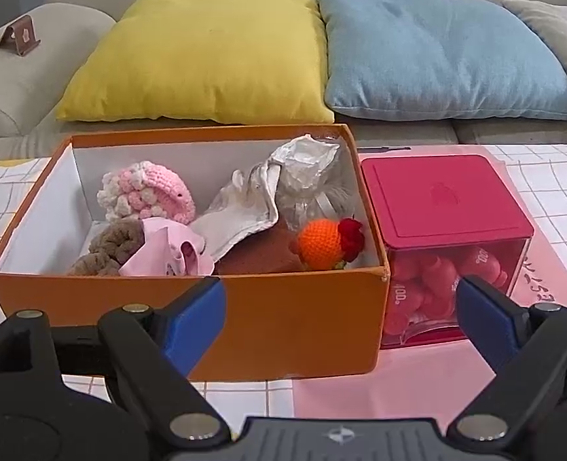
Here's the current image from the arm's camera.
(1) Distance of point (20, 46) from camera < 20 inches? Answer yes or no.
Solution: no
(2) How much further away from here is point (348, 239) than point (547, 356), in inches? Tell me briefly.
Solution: Point (348, 239) is farther from the camera than point (547, 356) by 12.2 inches.
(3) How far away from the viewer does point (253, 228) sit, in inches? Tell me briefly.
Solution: The estimated depth of point (253, 228) from the camera is 15.4 inches.
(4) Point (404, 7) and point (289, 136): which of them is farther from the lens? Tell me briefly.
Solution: Comparing how far point (404, 7) and point (289, 136) are from the camera, the farther is point (404, 7).
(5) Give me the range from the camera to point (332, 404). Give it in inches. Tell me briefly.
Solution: The camera is separated from point (332, 404) by 14.3 inches.
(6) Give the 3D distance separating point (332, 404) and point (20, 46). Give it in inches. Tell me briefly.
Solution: distance from point (332, 404) to point (20, 46) is roughly 36.1 inches
